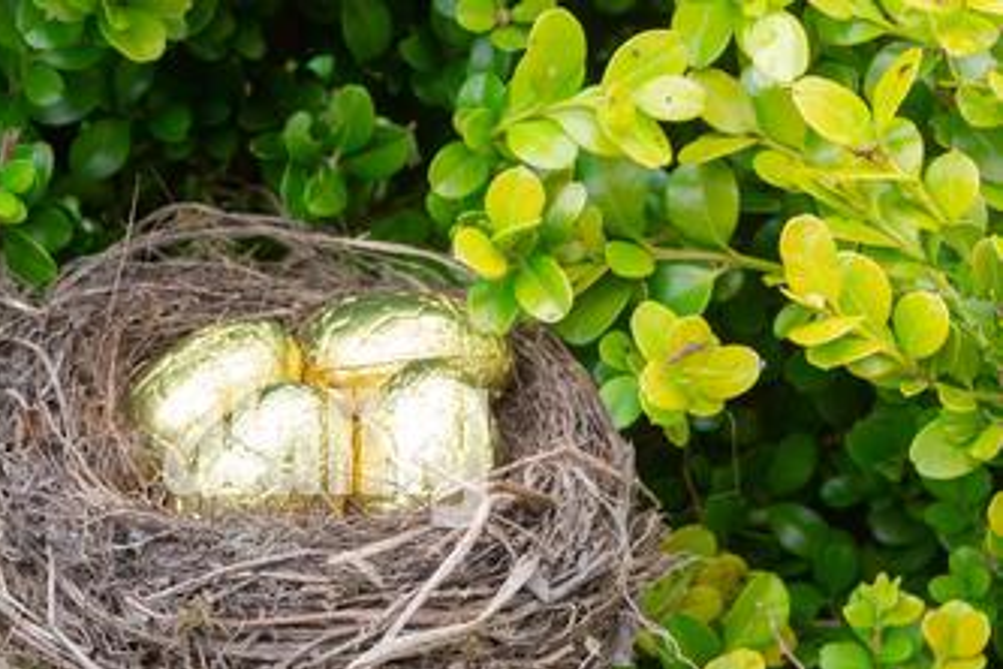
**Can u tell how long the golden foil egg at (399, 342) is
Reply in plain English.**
I make the golden foil egg at (399, 342) about 3.7 cm.

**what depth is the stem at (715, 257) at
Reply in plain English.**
54.9 cm.

